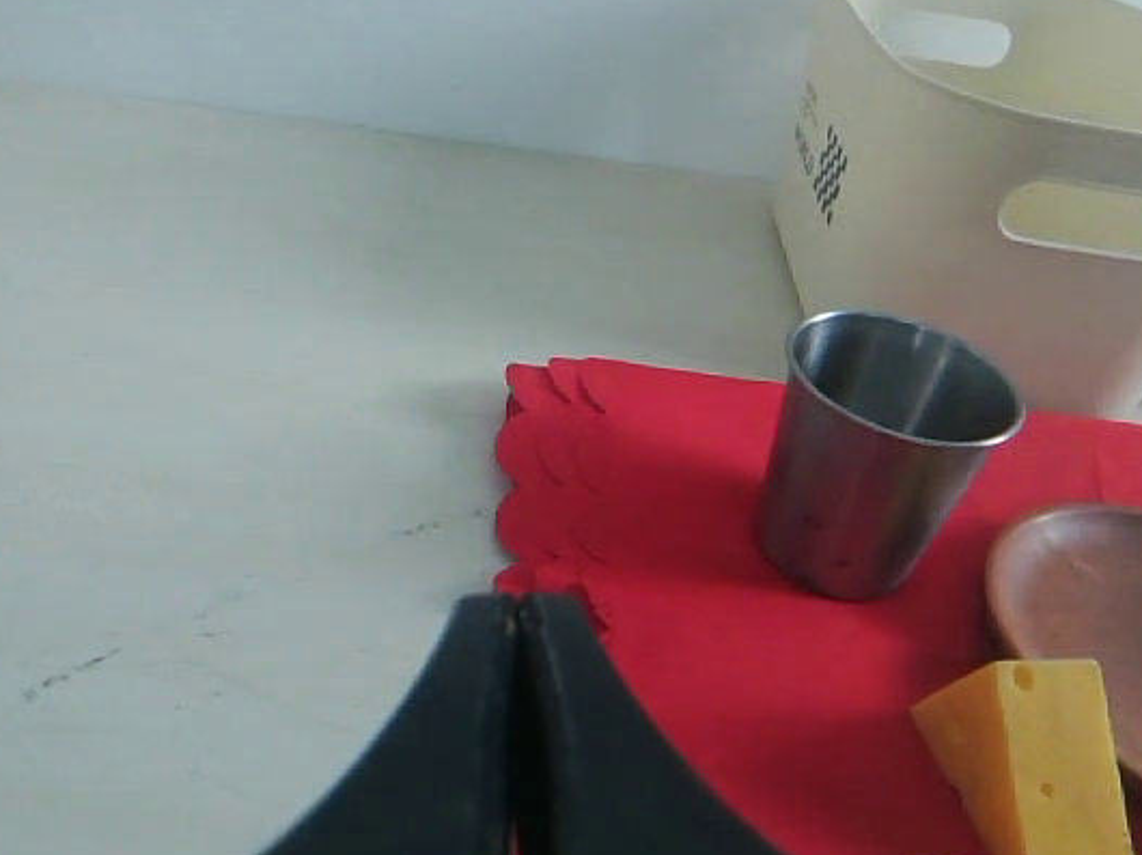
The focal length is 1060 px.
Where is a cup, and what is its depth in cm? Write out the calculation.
Location: (895, 410)
Edges: (772, 559), (942, 331)
Size in the image = √((942 - 772)² + (559 - 331)²) = 284 px
Real size ≈ 9.6 cm
Distance = focal length · real size / size in the image = 1060 · 9.6 / 284 = 35.8 cm
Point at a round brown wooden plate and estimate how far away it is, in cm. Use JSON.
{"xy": [1102, 582], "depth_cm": 37.6}
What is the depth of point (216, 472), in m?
0.383
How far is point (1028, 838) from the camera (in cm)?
26.8
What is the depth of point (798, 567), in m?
0.356
